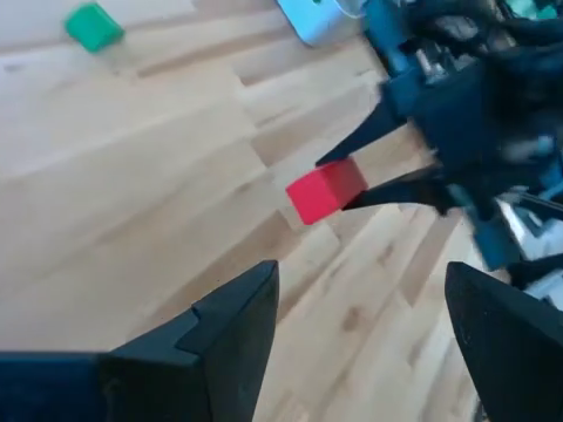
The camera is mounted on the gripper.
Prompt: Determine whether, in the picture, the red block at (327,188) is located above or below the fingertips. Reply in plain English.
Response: In the picture, the red block at (327,188) is above the fingertips.

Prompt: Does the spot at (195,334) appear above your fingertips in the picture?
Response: No.

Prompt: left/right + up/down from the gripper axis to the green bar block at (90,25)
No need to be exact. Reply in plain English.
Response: Move 9 inches to the left and 4 inches up.

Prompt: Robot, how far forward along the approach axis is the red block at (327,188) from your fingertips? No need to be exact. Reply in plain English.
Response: Roughly 5 inches.

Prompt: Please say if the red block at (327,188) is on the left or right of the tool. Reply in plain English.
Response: Left.

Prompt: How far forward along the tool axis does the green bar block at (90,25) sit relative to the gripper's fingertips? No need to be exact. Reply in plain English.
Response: Still 10 inches.

